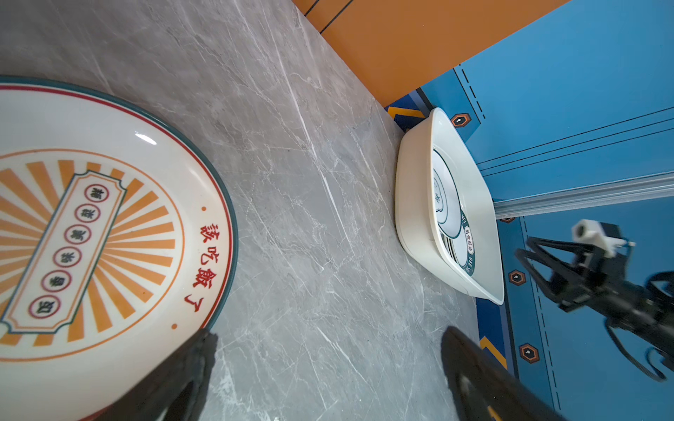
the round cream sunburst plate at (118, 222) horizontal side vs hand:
left
